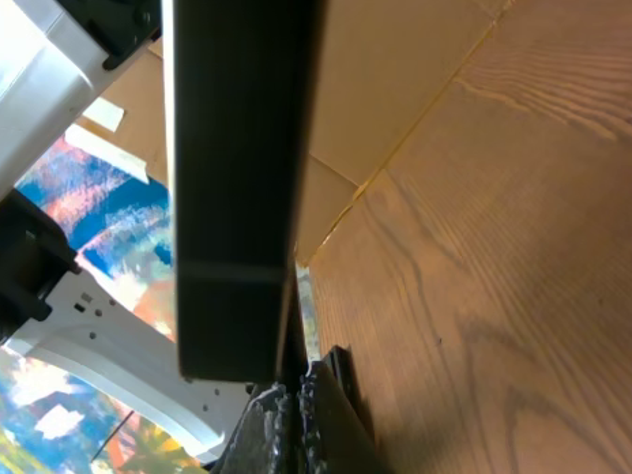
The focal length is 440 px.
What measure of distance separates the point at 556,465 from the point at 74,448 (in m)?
1.297

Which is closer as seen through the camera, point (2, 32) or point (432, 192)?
point (2, 32)

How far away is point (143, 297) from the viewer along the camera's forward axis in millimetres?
982

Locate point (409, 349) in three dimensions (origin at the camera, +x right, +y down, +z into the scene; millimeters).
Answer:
(105, 128, 510)

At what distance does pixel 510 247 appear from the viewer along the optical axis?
18.08 inches

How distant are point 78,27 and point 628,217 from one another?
0.404m

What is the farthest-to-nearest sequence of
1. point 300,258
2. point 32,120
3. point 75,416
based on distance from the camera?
point 75,416, point 300,258, point 32,120

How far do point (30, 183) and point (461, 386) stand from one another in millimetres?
872

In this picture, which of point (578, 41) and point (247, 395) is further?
point (578, 41)

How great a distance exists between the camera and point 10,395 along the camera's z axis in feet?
3.597

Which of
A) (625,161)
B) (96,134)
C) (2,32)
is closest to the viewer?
(2,32)

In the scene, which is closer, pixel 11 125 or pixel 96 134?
pixel 11 125

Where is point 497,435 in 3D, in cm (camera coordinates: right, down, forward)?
(14.3, 15.7, 35.8)

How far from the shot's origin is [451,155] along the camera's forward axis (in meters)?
0.667

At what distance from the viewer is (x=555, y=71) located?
555 mm

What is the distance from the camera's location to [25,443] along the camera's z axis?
116.7 cm

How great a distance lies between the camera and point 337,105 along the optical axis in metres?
0.829

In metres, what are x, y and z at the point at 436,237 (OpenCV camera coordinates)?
(0.154, 0.001, 0.583)

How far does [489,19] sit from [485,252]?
51.0cm

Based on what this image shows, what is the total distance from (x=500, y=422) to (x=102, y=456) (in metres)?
1.231

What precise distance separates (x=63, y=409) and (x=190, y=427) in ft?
3.234

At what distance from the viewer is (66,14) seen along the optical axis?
0.654 ft

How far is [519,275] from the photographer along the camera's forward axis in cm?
42.8
